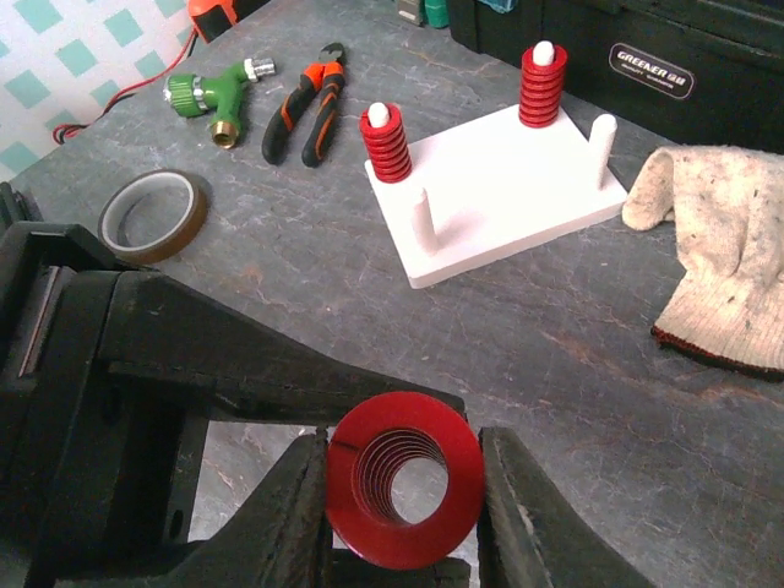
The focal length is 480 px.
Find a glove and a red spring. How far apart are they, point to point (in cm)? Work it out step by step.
Glove: pixel (719, 192), depth ≈ 25.9 cm
Red spring: pixel (387, 147), depth ≈ 32.9 cm
Gap in the image plane ≈ 18.9 cm
Depth gap = 32.9 - 25.9 = 7.0 cm
Total distance = √(gap in the image plane² + depth gap²) = √(18.9² + 7.0²) = 20.2 cm
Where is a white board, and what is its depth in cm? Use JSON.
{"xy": [507, 184], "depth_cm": 33.7}
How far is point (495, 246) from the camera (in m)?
0.315
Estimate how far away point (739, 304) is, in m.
0.258
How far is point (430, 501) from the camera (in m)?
0.263
